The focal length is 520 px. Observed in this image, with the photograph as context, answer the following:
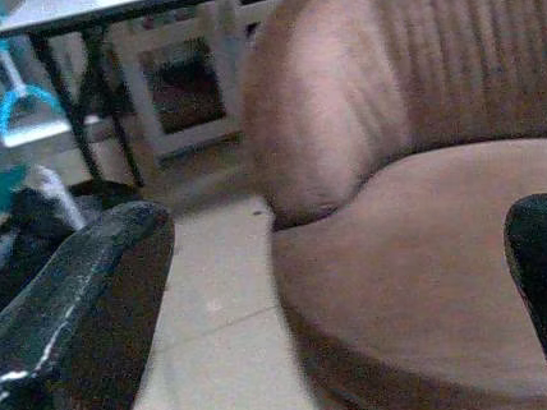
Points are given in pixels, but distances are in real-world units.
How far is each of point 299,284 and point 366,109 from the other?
317mm

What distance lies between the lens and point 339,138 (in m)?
0.81

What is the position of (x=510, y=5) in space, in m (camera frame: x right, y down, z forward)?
(0.406, -0.341, 0.850)

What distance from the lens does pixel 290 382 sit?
1.03 m

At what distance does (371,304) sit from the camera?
2.181 feet

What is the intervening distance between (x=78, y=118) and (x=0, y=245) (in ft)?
1.11

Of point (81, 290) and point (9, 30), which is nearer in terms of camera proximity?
point (81, 290)

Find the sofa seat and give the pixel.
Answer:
[488,303]

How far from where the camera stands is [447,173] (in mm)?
848

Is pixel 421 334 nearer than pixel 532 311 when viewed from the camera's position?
No

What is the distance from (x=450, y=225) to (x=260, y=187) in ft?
0.94

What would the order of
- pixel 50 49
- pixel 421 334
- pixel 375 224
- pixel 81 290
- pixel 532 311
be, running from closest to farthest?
pixel 81 290
pixel 532 311
pixel 421 334
pixel 375 224
pixel 50 49

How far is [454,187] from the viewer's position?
0.81 metres

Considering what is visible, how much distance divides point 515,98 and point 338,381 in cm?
56.4

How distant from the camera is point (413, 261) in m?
0.68

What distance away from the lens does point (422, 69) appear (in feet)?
2.90

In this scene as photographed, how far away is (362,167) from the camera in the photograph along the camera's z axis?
2.863 feet

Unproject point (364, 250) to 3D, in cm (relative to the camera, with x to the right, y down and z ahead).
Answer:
(12.9, 6.4, 73.4)
